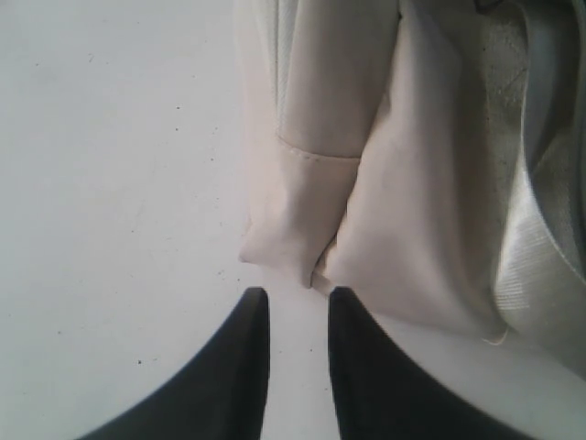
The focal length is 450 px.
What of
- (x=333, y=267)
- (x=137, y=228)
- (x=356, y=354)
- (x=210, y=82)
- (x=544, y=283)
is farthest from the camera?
(x=210, y=82)

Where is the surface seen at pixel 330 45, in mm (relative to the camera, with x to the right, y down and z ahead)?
(11, -45, 131)

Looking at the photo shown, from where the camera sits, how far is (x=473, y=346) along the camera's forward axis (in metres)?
0.19

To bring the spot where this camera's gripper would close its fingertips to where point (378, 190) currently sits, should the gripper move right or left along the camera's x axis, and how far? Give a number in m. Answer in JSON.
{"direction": "right", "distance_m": 0.027}

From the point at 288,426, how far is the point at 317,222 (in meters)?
0.09

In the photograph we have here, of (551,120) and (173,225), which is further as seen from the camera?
(173,225)

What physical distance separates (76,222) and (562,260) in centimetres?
26.9

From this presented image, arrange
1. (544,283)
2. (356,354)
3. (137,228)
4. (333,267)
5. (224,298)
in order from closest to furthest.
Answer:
(356,354), (544,283), (333,267), (224,298), (137,228)

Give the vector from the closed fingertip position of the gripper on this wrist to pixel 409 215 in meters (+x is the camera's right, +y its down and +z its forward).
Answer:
(0.036, -0.027, 0.025)

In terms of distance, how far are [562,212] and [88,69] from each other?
404 millimetres

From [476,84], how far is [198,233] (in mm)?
167

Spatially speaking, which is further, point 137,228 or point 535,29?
point 137,228

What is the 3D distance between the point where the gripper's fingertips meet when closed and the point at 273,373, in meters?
0.09

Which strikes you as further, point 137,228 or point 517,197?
point 137,228

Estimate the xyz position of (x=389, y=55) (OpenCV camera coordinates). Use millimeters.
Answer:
(29, -43, 136)

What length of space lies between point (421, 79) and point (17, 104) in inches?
15.37

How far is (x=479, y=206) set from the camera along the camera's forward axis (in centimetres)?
15.3

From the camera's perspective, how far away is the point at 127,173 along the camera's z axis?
12.25 inches

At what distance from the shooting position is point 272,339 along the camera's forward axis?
8.31 inches

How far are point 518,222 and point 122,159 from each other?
0.27 metres

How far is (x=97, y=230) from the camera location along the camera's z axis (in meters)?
0.28

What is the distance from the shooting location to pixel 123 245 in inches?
10.58

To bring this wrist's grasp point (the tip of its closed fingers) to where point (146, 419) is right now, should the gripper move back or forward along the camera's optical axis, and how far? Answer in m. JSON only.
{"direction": "back", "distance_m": 0.056}

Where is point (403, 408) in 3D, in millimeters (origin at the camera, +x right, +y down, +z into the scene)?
(17, 31, 68)

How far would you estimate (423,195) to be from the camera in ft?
0.46

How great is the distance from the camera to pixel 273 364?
203 mm

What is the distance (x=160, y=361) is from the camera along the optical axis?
214 mm
